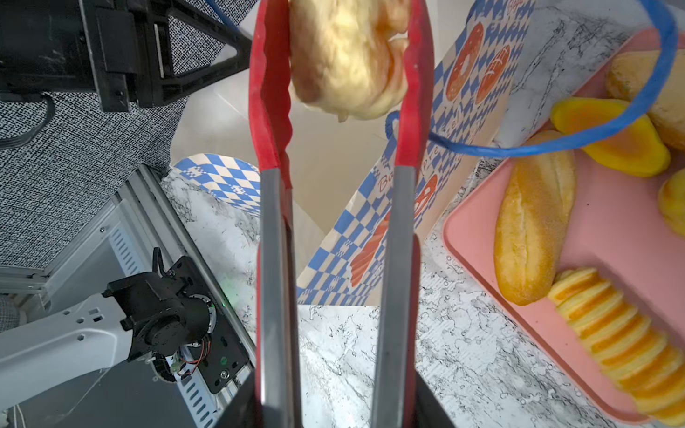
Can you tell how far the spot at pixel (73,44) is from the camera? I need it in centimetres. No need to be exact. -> 16
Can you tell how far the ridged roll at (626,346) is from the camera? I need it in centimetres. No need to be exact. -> 31
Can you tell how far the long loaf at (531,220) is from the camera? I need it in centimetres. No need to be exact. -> 35
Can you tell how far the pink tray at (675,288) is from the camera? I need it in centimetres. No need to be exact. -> 34
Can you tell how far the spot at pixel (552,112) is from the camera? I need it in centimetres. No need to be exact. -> 39
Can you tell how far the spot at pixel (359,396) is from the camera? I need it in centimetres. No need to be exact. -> 40
